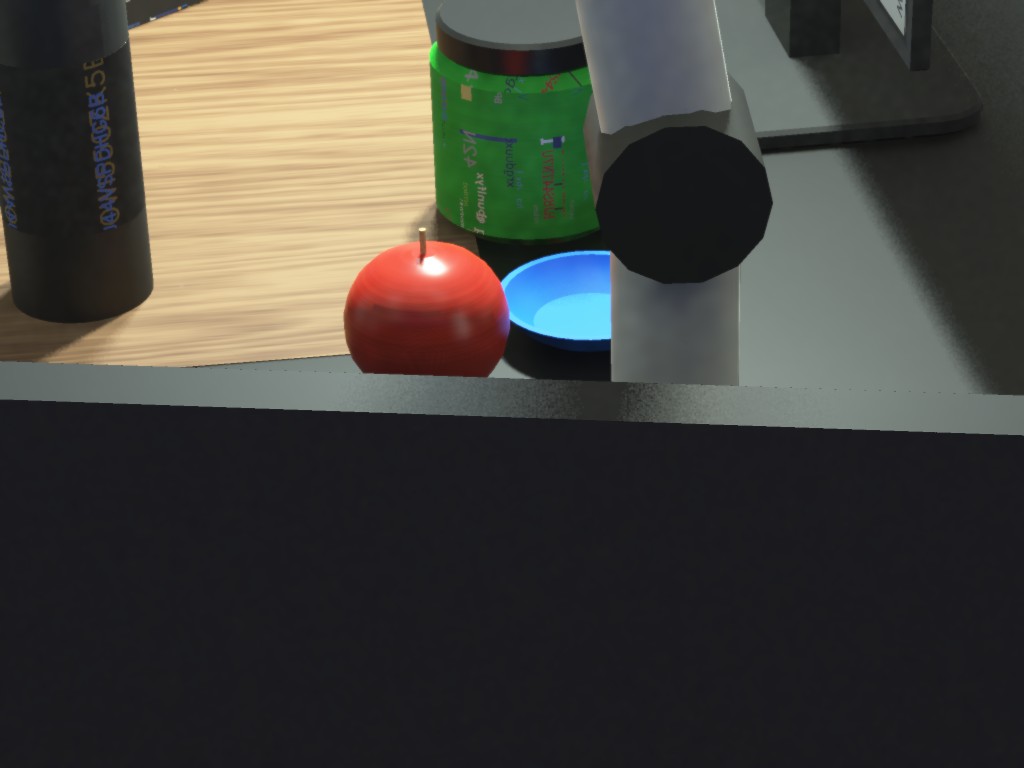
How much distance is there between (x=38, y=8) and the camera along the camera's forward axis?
1.131 m

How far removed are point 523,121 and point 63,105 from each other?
7.68 inches

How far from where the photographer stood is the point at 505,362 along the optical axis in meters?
1.162

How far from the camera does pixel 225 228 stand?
4.178ft

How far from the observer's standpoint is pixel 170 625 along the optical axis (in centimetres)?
77.9

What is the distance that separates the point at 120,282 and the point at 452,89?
16.3 cm

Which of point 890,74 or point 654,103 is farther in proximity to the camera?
point 890,74

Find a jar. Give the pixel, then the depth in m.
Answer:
[512,120], 1.216 m

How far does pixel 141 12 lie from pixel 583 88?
0.349 m

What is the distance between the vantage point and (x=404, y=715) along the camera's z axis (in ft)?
2.575

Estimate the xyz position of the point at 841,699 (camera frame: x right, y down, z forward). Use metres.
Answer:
(0.088, 0.084, 0.765)

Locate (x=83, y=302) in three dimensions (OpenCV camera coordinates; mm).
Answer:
(-178, -34, 1196)

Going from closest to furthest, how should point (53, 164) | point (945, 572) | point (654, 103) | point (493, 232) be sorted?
point (945, 572) < point (654, 103) < point (53, 164) < point (493, 232)

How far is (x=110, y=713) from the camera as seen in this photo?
2.613 ft

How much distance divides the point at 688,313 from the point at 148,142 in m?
0.434

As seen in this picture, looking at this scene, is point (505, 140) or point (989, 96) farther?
point (989, 96)

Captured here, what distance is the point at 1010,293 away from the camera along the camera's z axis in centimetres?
120.1

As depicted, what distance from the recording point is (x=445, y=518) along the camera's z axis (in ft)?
2.466
